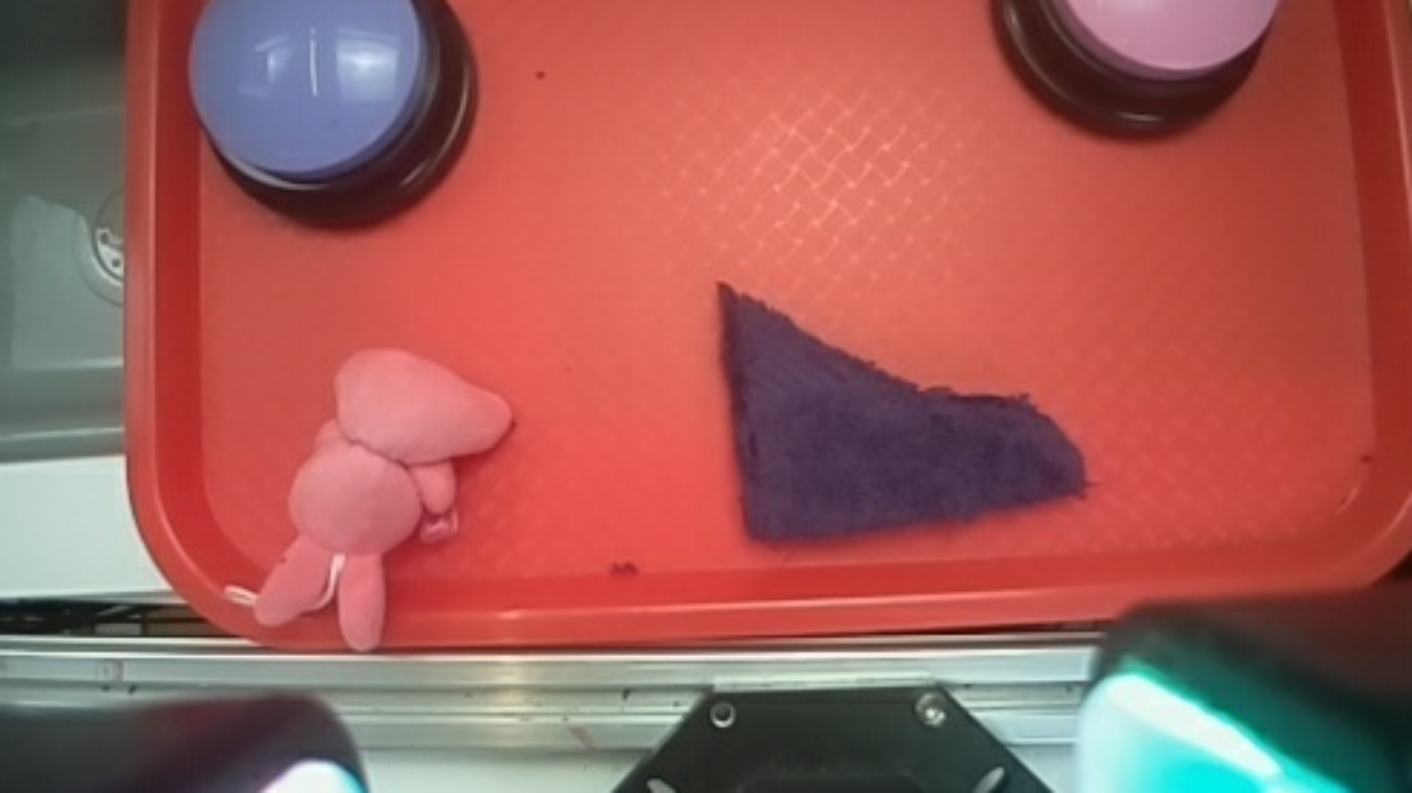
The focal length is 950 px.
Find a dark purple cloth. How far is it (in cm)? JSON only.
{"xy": [849, 449], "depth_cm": 28.0}
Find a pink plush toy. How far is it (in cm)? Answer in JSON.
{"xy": [375, 484], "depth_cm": 26.5}
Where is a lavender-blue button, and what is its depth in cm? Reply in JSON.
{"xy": [312, 67], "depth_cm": 26.6}
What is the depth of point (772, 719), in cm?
27.2
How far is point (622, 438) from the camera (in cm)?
29.3
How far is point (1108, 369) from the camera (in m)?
0.294
